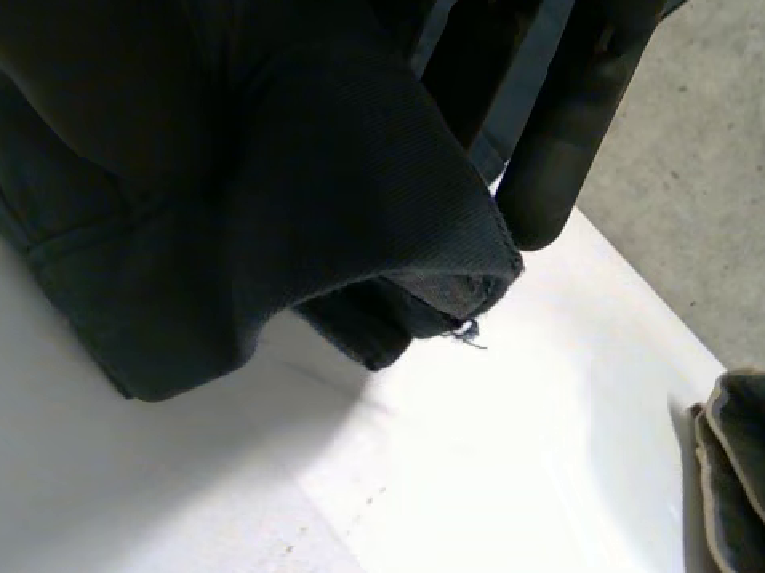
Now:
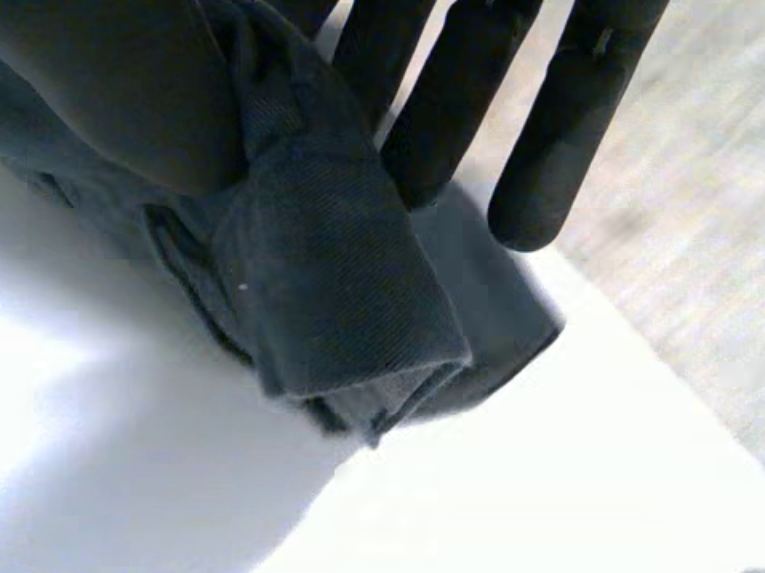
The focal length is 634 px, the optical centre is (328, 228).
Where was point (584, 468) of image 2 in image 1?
[586, 311]
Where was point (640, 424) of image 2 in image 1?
[617, 289]
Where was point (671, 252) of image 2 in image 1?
[636, 147]
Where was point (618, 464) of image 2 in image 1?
[608, 314]
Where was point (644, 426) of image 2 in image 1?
[620, 291]
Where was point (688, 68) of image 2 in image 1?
out of view
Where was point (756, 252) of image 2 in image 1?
[710, 145]
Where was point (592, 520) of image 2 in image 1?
[599, 348]
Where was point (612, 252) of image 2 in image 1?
hidden
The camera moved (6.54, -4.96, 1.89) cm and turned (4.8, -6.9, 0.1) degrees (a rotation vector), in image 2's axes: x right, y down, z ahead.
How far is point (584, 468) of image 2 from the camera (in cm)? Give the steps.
Same point in image 1: (586, 311)
Lens distortion: small
With the camera's turn undone = (586, 311) rotated by (-4.8, 6.9, -0.1) degrees = (685, 372)
Shift in x = 685 − 584 = 101 px
Pixels from centre = 685 − 328 = 357 px
Depth = (focal length × move right − pixels from centre × move ahead) / shift = (634 × 6.54 − 357 × 1.89) / 101 = (4146.36 − 674.73) / 101 = 3471.63 / 101 = 34.4 cm
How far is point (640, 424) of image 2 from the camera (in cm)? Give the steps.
Same point in image 1: (617, 289)
Lens distortion: small
With the camera's turn undone = (617, 289) rotated by (-4.8, 6.9, -0.1) degrees = (720, 349)
Shift in x = 720 − 640 = 80 px
Pixels from centre = 720 − 328 = 392 px
Depth = (focal length × move right − pixels from centre × move ahead) / shift = (634 × 6.54 − 392 × 1.89) / 80 = (4146.36 − 740.88) / 80 = 3405.48 / 80 = 42.6 cm
